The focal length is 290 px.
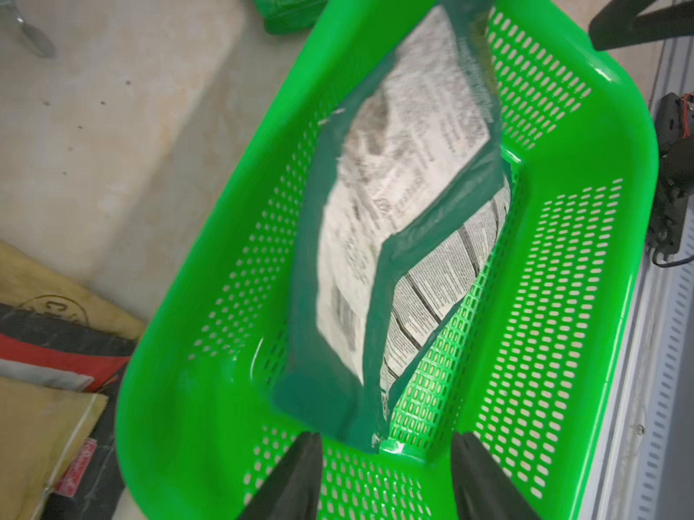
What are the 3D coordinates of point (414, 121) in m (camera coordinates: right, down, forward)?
(0.037, -0.069, 0.155)

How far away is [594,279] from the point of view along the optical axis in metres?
0.207

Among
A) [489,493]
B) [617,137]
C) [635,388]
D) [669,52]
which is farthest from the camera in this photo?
[669,52]

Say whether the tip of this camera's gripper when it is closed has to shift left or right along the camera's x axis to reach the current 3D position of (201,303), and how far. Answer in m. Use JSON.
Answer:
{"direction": "left", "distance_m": 0.082}

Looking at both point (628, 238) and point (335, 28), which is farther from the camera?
point (628, 238)

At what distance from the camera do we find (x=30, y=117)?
22.6 centimetres

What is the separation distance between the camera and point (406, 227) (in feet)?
0.538

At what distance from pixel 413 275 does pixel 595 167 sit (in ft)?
0.690

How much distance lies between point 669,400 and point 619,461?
4.07 inches

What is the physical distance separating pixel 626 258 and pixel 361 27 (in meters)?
0.239

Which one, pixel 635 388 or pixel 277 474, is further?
pixel 635 388

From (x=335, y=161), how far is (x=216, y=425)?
5.89 inches

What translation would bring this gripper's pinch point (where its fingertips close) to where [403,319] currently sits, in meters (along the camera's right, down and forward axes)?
(0.027, -0.018, 0.094)

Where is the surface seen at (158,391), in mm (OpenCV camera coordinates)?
(-84, 56, 139)

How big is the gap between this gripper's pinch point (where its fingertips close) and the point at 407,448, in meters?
0.177

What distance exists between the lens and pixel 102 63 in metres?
0.238

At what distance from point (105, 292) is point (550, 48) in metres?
0.364

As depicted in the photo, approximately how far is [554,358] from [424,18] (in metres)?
0.227

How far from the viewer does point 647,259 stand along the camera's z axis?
32.0 centimetres

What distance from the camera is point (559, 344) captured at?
8.15 inches

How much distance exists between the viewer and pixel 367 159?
5.69 inches

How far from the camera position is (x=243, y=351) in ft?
0.680

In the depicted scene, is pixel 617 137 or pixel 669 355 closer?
pixel 617 137

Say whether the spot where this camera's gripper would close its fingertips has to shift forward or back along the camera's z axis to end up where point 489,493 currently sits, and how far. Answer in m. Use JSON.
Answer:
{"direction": "back", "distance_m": 0.034}

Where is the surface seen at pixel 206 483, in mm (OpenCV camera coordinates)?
(-67, 102, 144)

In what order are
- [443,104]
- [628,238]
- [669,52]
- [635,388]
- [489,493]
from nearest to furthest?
[489,493] → [443,104] → [628,238] → [635,388] → [669,52]

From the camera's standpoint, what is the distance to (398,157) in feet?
0.504
